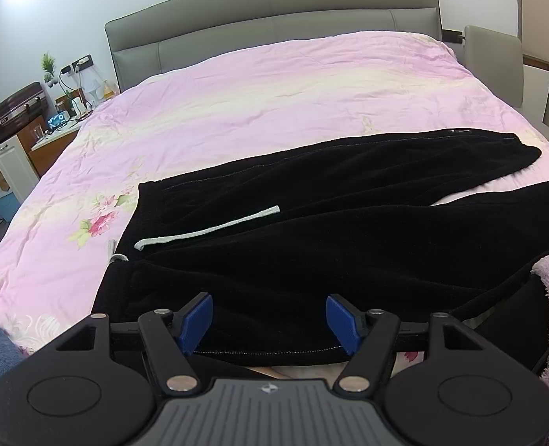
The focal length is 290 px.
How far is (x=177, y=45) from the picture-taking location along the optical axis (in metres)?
1.284

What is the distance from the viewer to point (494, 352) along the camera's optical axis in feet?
0.198

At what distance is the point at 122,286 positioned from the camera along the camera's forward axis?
36.2cm

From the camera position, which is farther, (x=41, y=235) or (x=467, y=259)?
(x=41, y=235)

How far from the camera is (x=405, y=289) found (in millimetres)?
318

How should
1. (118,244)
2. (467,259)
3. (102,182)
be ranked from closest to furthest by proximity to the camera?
(467,259)
(118,244)
(102,182)

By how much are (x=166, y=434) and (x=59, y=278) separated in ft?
1.696

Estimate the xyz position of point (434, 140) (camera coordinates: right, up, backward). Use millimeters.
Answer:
(332, 173, -525)

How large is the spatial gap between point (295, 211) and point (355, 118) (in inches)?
14.15

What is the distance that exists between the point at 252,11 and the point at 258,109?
0.823 metres

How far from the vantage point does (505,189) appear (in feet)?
1.335

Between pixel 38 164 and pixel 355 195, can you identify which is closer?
pixel 355 195

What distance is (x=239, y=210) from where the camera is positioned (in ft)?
1.565

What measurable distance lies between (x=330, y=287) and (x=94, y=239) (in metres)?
0.432

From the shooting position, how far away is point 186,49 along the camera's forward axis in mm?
1289

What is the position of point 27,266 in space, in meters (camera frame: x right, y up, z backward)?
(-0.510, -0.087, -0.439)

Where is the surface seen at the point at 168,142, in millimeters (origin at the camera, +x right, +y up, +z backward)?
(-281, 213, -720)

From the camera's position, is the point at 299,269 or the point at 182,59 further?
the point at 182,59

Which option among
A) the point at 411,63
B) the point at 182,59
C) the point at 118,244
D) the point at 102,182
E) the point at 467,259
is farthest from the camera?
the point at 182,59

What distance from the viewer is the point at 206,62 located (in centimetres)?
102.9

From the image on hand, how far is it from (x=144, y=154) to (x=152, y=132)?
5.47 inches

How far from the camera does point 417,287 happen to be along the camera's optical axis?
0.313m

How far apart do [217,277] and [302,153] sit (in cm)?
30.6
